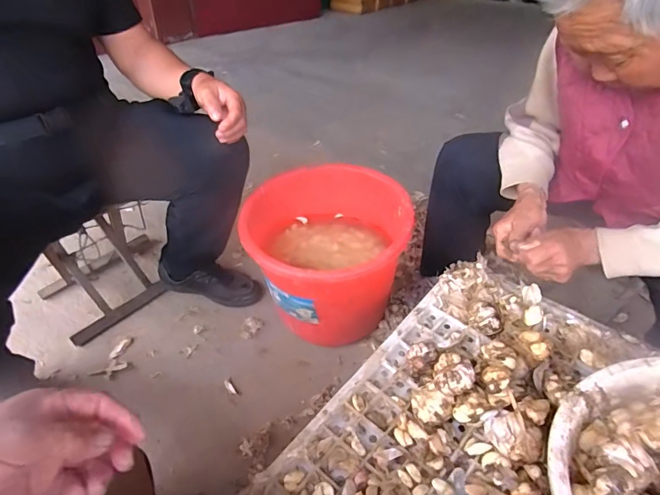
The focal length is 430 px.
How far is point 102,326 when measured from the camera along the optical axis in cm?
104.9

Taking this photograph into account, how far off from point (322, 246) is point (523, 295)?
1.487 ft

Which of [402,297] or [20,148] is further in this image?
[402,297]

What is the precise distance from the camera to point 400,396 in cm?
58.7

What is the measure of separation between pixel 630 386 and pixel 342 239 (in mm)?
621

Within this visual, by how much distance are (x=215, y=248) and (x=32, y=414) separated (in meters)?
0.764

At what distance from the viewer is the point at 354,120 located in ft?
5.952

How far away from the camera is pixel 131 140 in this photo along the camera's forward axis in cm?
79.5

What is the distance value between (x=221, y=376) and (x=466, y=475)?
1.983 ft

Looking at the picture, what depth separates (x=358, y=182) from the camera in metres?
0.997

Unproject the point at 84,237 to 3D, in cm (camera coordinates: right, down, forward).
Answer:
(-68.9, -2.8, 121.1)

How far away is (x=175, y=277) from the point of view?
106.0cm

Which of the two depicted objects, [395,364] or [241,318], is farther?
[241,318]

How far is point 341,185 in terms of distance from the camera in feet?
3.314

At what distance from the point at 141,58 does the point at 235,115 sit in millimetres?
307

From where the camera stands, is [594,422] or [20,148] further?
[20,148]

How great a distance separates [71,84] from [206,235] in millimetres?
387

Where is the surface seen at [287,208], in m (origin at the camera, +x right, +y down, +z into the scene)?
(-0.103, -0.094, 1.043)

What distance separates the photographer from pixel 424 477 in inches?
19.95

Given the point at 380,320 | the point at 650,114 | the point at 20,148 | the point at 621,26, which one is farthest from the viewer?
the point at 380,320

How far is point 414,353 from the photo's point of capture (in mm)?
599

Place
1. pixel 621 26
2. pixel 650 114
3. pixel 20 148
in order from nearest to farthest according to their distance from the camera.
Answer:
1. pixel 621 26
2. pixel 650 114
3. pixel 20 148

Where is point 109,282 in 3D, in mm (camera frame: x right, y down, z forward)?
(-596, 94, 1168)
